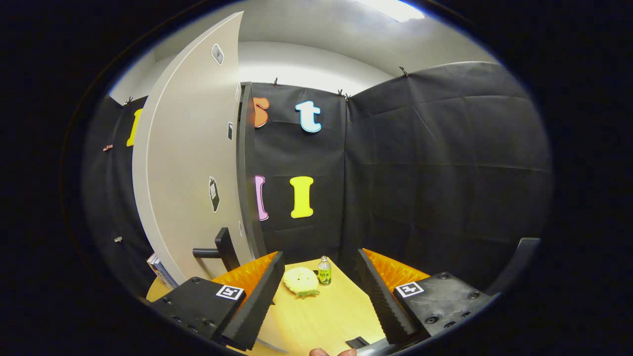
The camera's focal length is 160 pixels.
distance camera point (243, 100)
(Unit: millimeters) 377
Can you tell if point (288, 83) is more than 600 mm away from the camera? yes
Which one is more in the foreground, point (286, 130) or point (451, 128)? point (451, 128)
Figure out whether point (265, 67) or point (424, 128) is nearer the camera. point (424, 128)
Determine the distance from point (286, 130) to point (243, 100). (Unit: millimeters) 615
If I'm looking through this camera, how far away is point (294, 237) in millimeters? 1065
What's the length of the vector from point (265, 67) to point (424, 128) in millimeters? 1197
